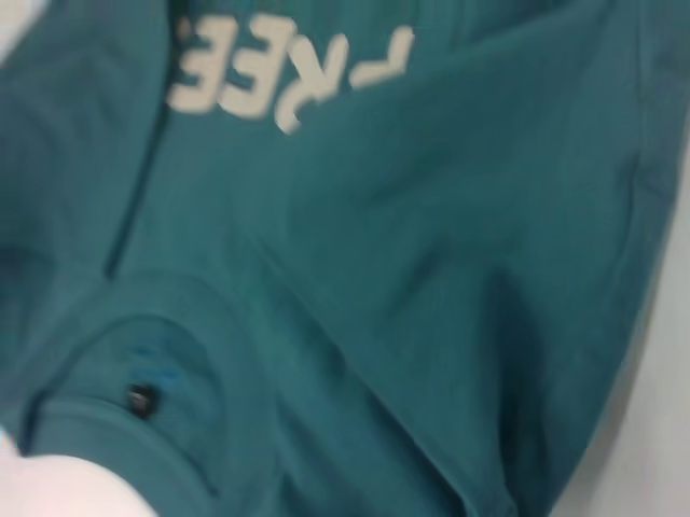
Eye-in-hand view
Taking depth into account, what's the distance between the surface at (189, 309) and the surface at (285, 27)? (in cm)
The real-world distance between the surface at (189, 309) and the surface at (285, 27) is approximately 15.5 cm.

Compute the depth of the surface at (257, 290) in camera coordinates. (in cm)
The depth of the surface at (257, 290) is 30.6 cm.

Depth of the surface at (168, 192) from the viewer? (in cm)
Seen from the camera, the surface at (168, 192) lies at a depth of 35.9 cm.

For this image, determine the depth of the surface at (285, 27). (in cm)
The surface at (285, 27) has a depth from the camera of 34.5 cm.

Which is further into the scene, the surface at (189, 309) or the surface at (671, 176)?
Between the surface at (189, 309) and the surface at (671, 176), the more distant from the lens is the surface at (189, 309).

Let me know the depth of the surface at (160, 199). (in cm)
Along the camera's viewing axis, the surface at (160, 199) is 36.1 cm out.

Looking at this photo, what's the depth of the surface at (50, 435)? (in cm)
The camera is separated from the surface at (50, 435) by 35.9 cm.

